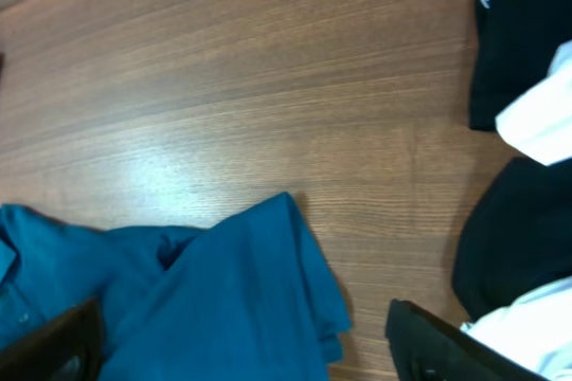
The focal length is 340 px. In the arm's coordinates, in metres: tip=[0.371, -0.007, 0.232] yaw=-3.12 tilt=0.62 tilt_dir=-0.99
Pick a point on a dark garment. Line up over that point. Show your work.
Dark garment: pixel (528, 234)
Going straight down, the gripper lands at: (347, 249)
Offset right in the image ~ 0.128 m
Offset up in the image ~ 0.017 m
Image right, in the arm's axes = (cos(yaw), sin(yaw)) = (cos(-3.12), sin(-3.12)) = (-1.000, -0.022)
Image up, in the arm's axes = (-sin(yaw), cos(yaw)) = (0.022, -1.000)
Move = offset right * image right + offset up * image up = 0.128 * (-1.000, -0.022) + 0.017 * (0.022, -1.000) = (-0.128, -0.020) m
New position = tip + move = (0.371, -0.007) + (-0.128, -0.020) = (0.243, -0.027) m
Length of the move = sqrt((-0.128)**2 + (-0.020)**2) = 0.130 m
Lined up already (within 0.02 m)? 0.130 >= 0.02, so no
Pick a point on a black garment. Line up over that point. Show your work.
Black garment: pixel (525, 26)
Going straight down, the gripper lands at: (347, 249)
Offset right in the image ~ 0.140 m
Offset up in the image ~ 0.174 m
Image right, in the arm's axes = (cos(yaw), sin(yaw)) = (cos(-3.12), sin(-3.12)) = (-1.000, -0.022)
Image up, in the arm's axes = (-sin(yaw), cos(yaw)) = (0.022, -1.000)
Move = offset right * image right + offset up * image up = 0.140 * (-1.000, -0.022) + 0.174 * (0.022, -1.000) = (-0.136, -0.177) m
New position = tip + move = (0.371, -0.007) + (-0.136, -0.177) = (0.235, -0.184) m
Length of the move = sqrt((-0.136)**2 + (-0.177)**2) = 0.223 m
Lined up already (within 0.02 m)? 0.223 >= 0.02, so no
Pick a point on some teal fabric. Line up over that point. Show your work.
Teal fabric: pixel (219, 297)
Going straight down, the gripper lands at: (347, 249)
Offset right in the image ~ -0.117 m
Offset up in the image ~ -0.047 m
Image right, in the arm's axes = (cos(yaw), sin(yaw)) = (cos(-3.12), sin(-3.12)) = (-1.000, -0.022)
Image up, in the arm's axes = (-sin(yaw), cos(yaw)) = (0.022, -1.000)
Move = offset right * image right + offset up * image up = -0.117 * (-1.000, -0.022) + (-0.047) * (0.022, -1.000) = (0.116, 0.050) m
New position = tip + move = (0.371, -0.007) + (0.116, 0.050) = (0.487, 0.043) m
Length of the move = sqrt(0.116**2 + 0.050**2) = 0.126 m
Lined up already (within 0.02 m)? 0.126 >= 0.02, so no
